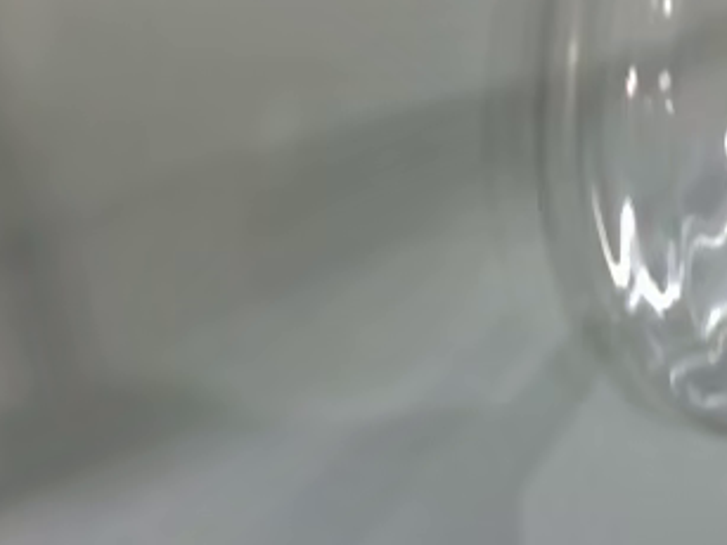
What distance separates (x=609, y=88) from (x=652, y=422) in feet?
0.147

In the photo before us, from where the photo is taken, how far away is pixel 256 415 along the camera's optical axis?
5.23 inches

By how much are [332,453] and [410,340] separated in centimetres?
1.4

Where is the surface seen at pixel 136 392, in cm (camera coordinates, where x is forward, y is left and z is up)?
(12.3, 1.9, -1.0)

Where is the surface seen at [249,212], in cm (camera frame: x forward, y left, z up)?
(12.7, 1.0, 0.5)

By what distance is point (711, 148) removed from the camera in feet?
0.550

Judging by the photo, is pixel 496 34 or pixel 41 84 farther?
pixel 496 34

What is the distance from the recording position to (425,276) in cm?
14.2

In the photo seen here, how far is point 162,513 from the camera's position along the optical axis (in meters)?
0.128

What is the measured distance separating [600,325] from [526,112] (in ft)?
0.095

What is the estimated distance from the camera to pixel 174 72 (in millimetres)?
120

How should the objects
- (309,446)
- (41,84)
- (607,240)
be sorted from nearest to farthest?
(41,84) < (309,446) < (607,240)

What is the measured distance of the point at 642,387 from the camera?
0.171m

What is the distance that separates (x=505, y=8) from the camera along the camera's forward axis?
5.55 inches

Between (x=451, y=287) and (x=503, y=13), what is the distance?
0.027 metres

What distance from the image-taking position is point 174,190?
0.399ft

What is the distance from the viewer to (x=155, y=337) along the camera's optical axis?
0.405ft

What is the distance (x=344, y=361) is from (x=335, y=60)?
2.8cm

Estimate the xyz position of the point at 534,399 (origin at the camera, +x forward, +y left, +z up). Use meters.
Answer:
(0.158, -0.019, -0.014)

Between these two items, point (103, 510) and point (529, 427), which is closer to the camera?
point (103, 510)

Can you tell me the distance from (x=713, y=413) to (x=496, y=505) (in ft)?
0.131

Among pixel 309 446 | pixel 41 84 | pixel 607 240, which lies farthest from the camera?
pixel 607 240
